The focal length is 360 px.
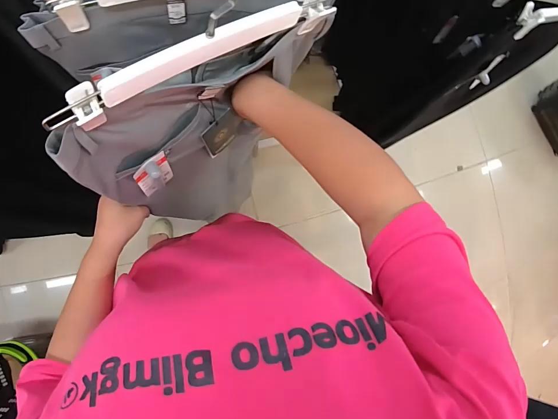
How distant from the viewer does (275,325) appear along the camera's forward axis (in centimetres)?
24.1

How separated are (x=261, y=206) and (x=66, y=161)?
115.0 cm

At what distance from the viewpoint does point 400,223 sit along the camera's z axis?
0.997ft

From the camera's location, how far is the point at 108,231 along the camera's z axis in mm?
414

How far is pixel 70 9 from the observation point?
0.822 ft

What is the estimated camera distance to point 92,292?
0.375m

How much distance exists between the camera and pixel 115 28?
31.1 centimetres

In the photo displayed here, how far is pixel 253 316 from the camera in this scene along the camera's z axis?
0.248 m

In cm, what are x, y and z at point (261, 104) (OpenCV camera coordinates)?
(-1.8, -12.1, 39.9)

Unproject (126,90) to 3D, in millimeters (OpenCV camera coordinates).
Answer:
(-116, -91, 245)

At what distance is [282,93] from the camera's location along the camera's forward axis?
1.285 ft

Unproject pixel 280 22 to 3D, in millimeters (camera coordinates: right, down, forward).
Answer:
(7, -170, 297)

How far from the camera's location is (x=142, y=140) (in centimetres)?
35.4
